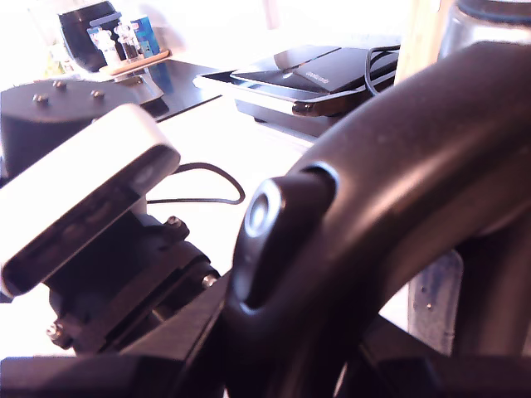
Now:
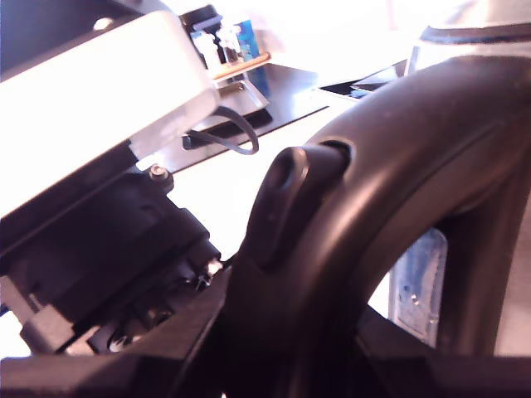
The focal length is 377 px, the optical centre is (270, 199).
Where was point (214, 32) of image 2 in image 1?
[112, 29]
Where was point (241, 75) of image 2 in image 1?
[142, 70]
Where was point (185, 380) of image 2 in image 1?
on the gripper
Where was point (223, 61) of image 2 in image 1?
[123, 57]
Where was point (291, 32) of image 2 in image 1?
[187, 30]
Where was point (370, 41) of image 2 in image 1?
[254, 39]
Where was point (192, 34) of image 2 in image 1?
[88, 30]
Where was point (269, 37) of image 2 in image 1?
[169, 35]
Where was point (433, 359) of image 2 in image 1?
on the gripper
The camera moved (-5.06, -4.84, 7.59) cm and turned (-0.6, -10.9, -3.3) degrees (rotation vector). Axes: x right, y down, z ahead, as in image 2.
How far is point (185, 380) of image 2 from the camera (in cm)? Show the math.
Same point in image 1: it moves with the camera, so can't triangulate
Depth by eye: about 7.6 cm
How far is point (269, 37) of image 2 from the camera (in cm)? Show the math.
Same point in image 1: (169, 35)
Lens distortion: small
Corrected for the turn = (169, 35) rotated by (0.6, 10.9, 3.3) degrees = (252, 32)
Parallax in x = 252 - 269 = -17 px
Pixels from centre = 252 - 270 = -18 px
Depth = (focal length * move right - pixels from centre * move ahead) / parallax = (377 * (-5.06) - (-18) * 7.59) / (-17) = (-1907.62 - (-136.62)) / (-17) = -1771 / (-17) = 104.2 cm
